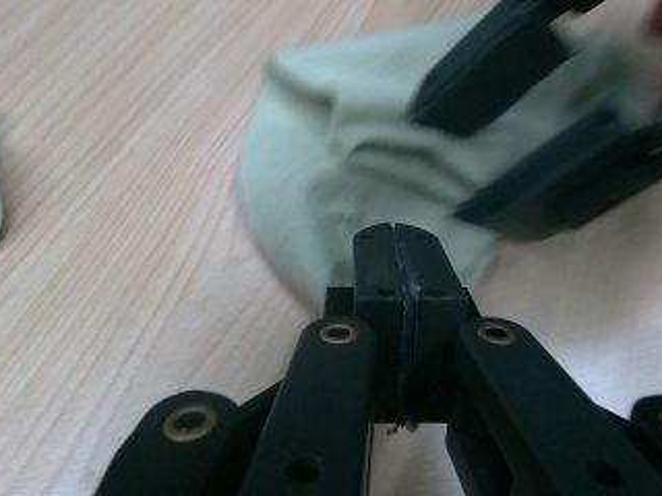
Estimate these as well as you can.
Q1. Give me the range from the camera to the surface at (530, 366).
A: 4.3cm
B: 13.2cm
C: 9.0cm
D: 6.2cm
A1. D

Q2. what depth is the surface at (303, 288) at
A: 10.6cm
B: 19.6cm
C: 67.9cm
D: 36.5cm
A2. A

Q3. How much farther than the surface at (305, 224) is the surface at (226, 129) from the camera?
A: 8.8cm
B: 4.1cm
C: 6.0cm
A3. B

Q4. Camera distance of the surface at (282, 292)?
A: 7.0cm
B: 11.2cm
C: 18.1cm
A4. B

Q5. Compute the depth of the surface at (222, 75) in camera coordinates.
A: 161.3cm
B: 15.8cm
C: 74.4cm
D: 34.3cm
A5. B

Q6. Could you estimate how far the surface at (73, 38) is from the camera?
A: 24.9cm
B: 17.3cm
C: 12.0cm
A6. B

